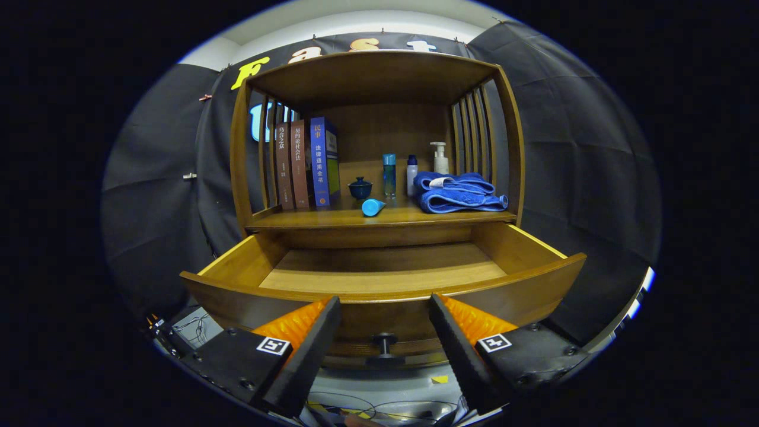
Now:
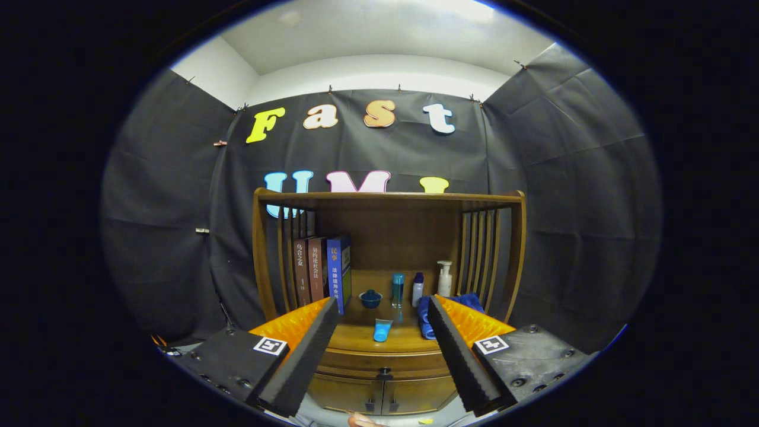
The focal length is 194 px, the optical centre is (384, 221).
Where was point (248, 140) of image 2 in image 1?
[233, 87]
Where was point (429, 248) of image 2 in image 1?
[420, 139]
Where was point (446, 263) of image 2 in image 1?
[439, 144]
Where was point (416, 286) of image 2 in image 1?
[410, 168]
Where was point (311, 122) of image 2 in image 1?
[295, 60]
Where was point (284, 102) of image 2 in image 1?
[269, 53]
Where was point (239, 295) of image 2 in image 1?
[229, 238]
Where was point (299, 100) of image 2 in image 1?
[283, 49]
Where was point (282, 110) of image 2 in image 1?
[266, 58]
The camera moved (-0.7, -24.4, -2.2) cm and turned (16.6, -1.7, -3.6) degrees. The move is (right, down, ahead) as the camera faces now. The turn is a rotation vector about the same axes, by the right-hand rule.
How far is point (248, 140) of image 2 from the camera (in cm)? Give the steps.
Match in image 1: (233, 87)
Lens distortion: too large to triangulate
Depth by eye ≈ 101.3 cm
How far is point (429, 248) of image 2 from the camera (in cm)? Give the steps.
Match in image 1: (420, 139)
Lens distortion: too large to triangulate
Depth by eye ≈ 69.3 cm
